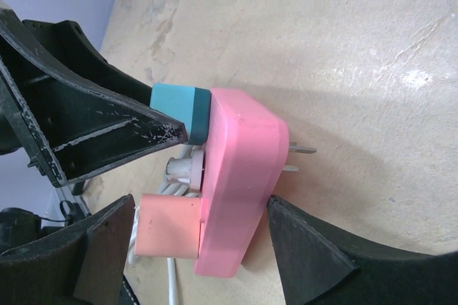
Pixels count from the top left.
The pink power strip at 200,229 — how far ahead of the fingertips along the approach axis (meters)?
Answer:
About 0.006 meters.
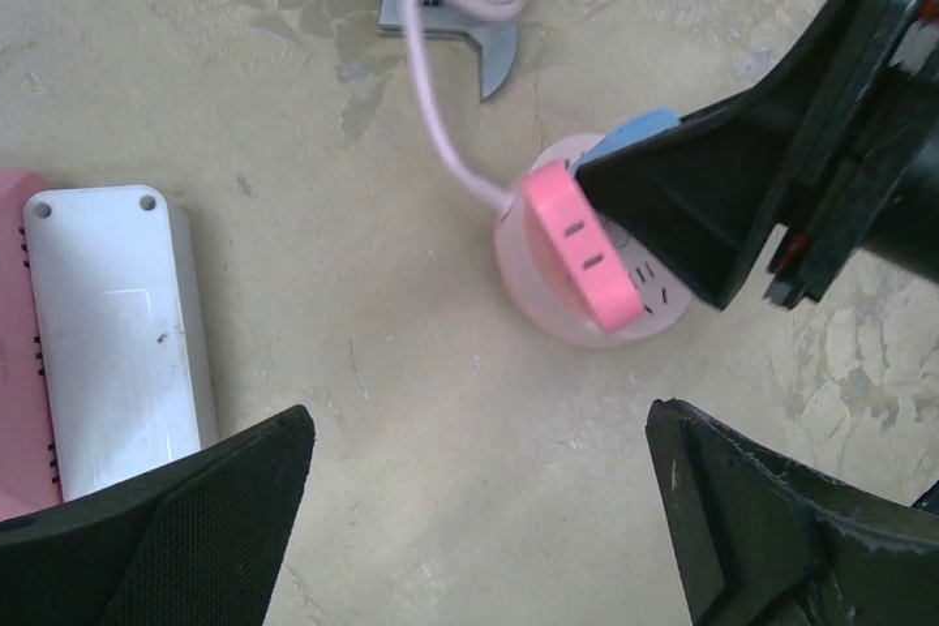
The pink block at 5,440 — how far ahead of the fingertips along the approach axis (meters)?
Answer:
About 0.013 meters.
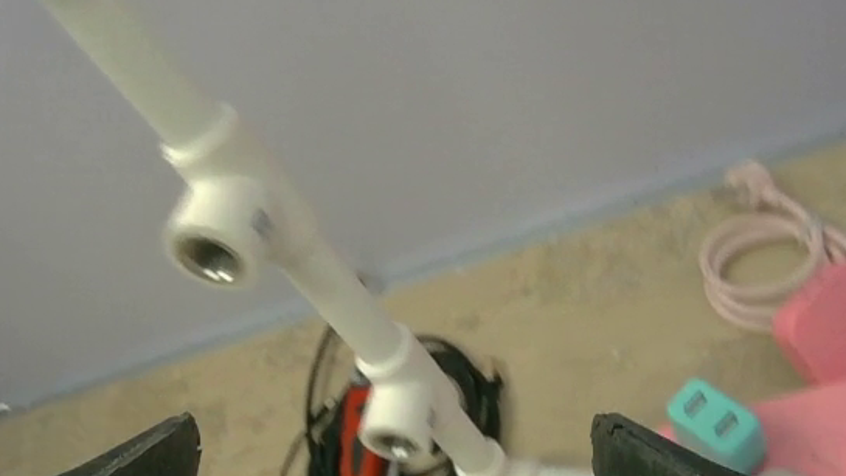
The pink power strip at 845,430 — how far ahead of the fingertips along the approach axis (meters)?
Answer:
About 0.120 meters.
